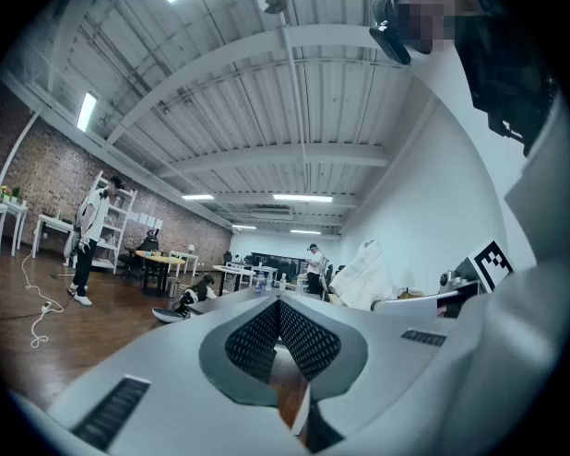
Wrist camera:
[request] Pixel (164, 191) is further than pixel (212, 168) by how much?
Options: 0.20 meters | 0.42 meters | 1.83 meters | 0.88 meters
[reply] 0.88 meters
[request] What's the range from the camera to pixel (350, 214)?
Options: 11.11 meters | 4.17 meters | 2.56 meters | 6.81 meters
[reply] 4.17 meters
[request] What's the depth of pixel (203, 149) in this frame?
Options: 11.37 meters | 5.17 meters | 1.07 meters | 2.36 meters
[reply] 2.36 meters
